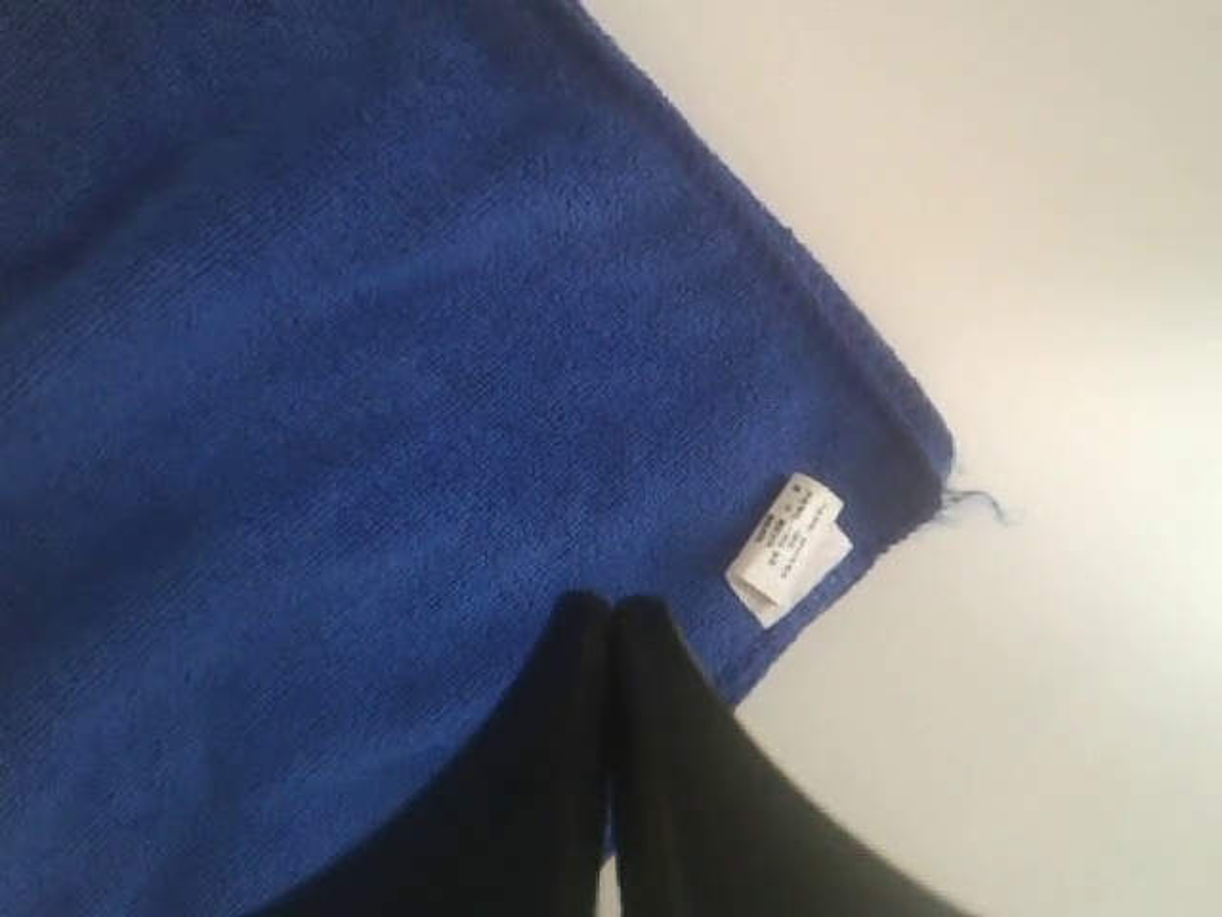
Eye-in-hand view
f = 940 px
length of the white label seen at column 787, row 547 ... 1.2 inches
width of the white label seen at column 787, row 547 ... 0.8 inches
